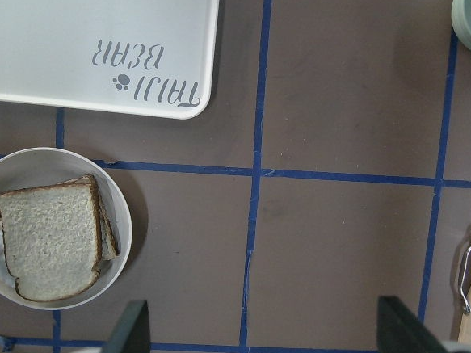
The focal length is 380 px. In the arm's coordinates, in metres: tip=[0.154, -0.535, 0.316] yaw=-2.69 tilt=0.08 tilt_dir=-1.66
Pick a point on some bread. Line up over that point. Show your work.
Bread: pixel (52, 223)
Going straight down, the gripper lands at: (233, 205)
Error right in the picture: about -0.215 m
Error up in the picture: about -0.012 m
Picture right, in the arm's axes = (cos(yaw), sin(yaw)) = (cos(-2.69), sin(-2.69)) = (-0.900, -0.436)
Picture up, in the arm's axes = (-sin(yaw), cos(yaw)) = (0.436, -0.900)
Move = error right * picture right + error up * picture up = -0.215 * (-0.900, -0.436) + (-0.012) * (0.436, -0.900) = (0.188, 0.105) m
Goal = tip + move = (0.154, -0.535) + (0.188, 0.105) = (0.342, -0.430) m
Length of the move = sqrt(0.188^2 + 0.105^2) = 0.215 m
Already lined up (within 0.02 m)? 0.215 >= 0.02, so no
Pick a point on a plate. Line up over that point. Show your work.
Plate: pixel (41, 166)
Going straight down, the gripper lands at: (233, 205)
Error right in the picture: about -0.231 m
Error up in the picture: about 0.054 m
Picture right, in the arm's axes = (cos(yaw), sin(yaw)) = (cos(-2.69), sin(-2.69)) = (-0.900, -0.436)
Picture up, in the arm's axes = (-sin(yaw), cos(yaw)) = (0.436, -0.900)
Move = error right * picture right + error up * picture up = -0.231 * (-0.900, -0.436) + 0.054 * (0.436, -0.900) = (0.231, 0.052) m
Goal = tip + move = (0.154, -0.535) + (0.231, 0.052) = (0.385, -0.483) m
Length of the move = sqrt(0.231^2 + 0.052^2) = 0.237 m
Already lined up (within 0.02 m)? 0.237 >= 0.02, so no
